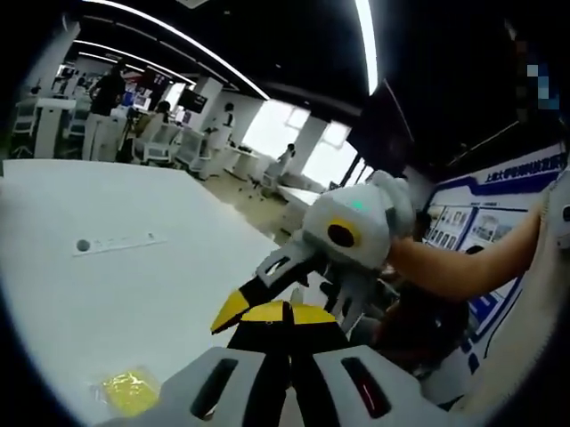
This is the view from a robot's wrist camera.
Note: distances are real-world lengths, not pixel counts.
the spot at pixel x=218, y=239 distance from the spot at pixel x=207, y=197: 35 centimeters.
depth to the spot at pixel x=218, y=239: 61 centimeters.
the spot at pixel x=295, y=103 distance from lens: 485 centimeters.
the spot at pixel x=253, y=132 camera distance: 523 centimeters.
